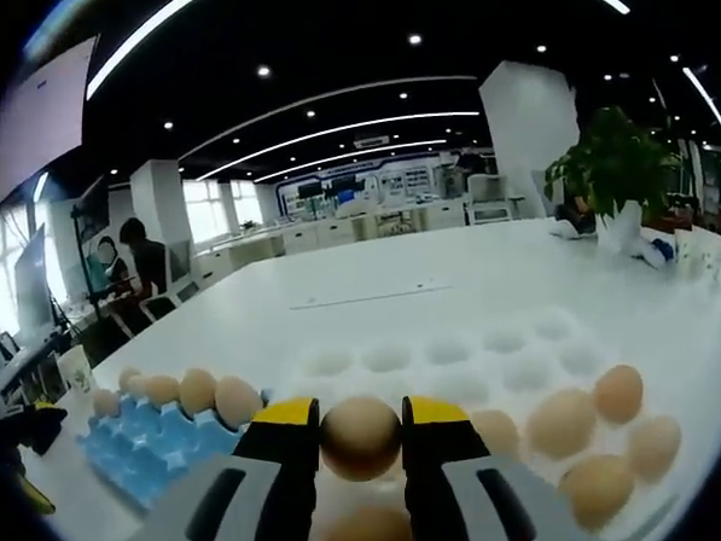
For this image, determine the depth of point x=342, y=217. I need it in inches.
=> 108.1 inches
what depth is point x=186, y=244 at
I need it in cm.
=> 181.5 centimetres
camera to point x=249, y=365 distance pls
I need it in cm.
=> 29.2 centimetres
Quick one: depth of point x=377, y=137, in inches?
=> 216.2 inches
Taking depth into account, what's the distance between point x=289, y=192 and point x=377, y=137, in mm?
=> 2527 millimetres
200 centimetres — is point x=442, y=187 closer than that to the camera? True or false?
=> False
